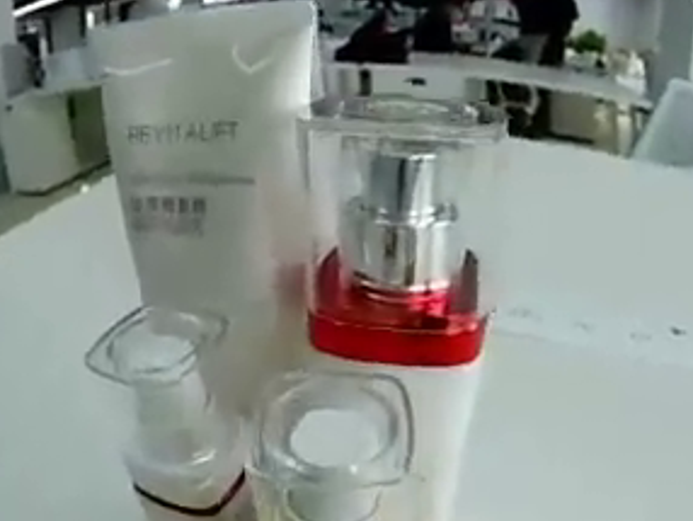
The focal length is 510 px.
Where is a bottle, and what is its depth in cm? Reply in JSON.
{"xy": [401, 168], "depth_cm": 9.2}
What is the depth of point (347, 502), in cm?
8.3
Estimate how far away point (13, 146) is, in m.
2.932
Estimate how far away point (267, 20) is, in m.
0.086
